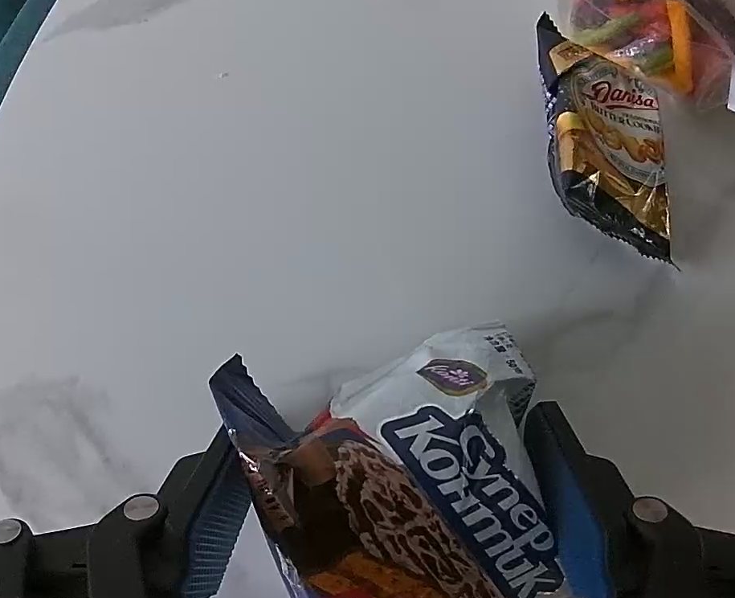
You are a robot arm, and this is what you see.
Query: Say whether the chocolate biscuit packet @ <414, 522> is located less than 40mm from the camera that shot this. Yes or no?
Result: No
